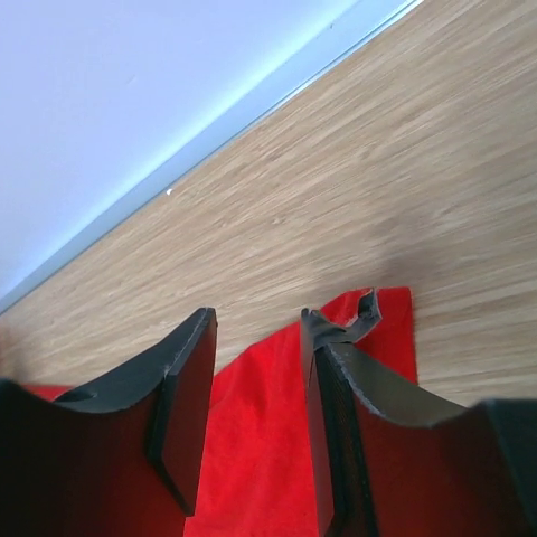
how far to the red cloth @ (256,492) from the fingertips
In centimetres, please. Return JSON.
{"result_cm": 15.6}
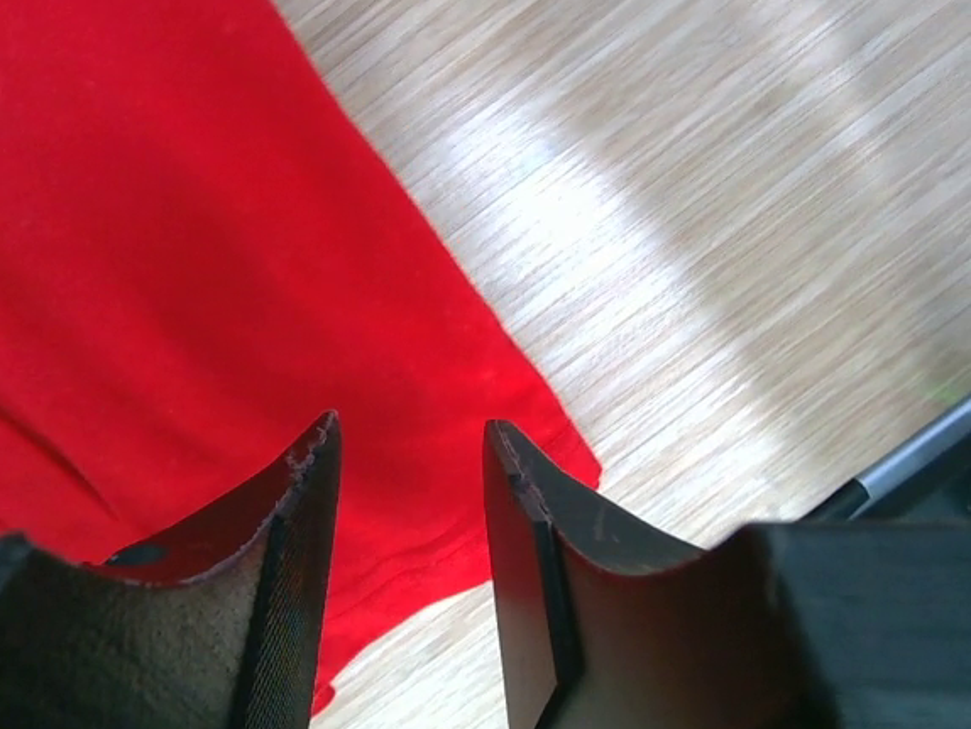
how far to the red cloth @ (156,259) from the fingertips
In centimetres, please. Return JSON.
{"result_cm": 7.9}
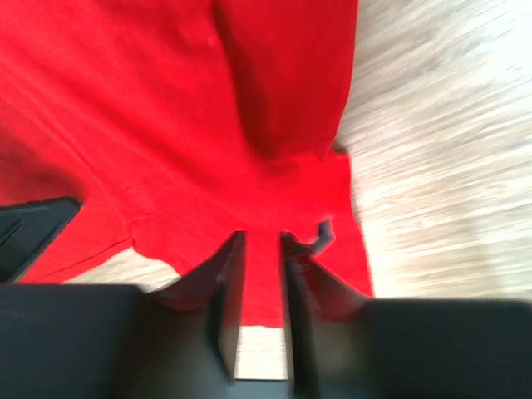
how far to the red cloth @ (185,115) from the fingertips
In centimetres, please. Return JSON.
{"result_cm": 8.9}
